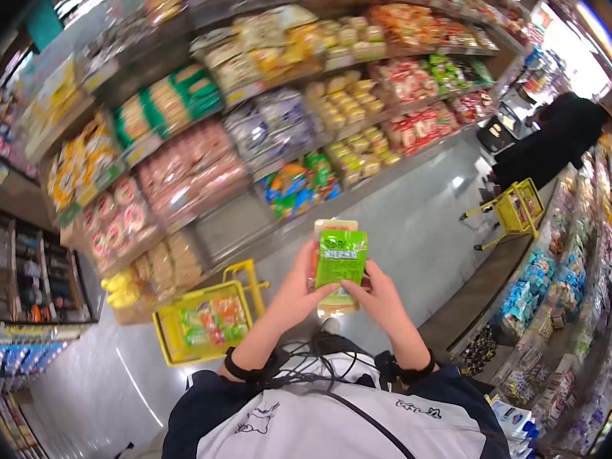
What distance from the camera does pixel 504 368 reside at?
1.743ft

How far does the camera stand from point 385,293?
31.1 cm

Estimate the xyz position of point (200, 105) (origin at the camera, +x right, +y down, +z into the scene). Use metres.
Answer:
(-0.257, -0.308, 0.481)

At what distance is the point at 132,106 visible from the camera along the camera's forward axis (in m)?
0.486

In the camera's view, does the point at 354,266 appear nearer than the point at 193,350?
Yes

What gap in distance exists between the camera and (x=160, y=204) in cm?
56.0

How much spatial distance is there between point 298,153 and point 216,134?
25.7cm

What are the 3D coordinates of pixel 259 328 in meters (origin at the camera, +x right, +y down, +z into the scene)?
(-0.065, 0.137, 0.302)

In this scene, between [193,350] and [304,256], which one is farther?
[193,350]

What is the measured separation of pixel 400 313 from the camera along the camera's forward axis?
0.304 meters

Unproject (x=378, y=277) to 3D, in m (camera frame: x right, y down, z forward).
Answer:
(0.102, 0.068, 0.317)

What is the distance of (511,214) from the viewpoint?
107.2 centimetres

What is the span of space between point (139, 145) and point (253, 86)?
1.059 feet

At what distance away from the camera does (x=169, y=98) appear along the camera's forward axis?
0.483m

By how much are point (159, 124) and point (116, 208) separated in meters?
0.303

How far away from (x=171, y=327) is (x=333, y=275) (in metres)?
0.911

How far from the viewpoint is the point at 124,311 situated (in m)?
0.830

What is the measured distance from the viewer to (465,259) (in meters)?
1.433

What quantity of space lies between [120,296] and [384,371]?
0.901m

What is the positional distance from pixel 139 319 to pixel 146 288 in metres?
0.253
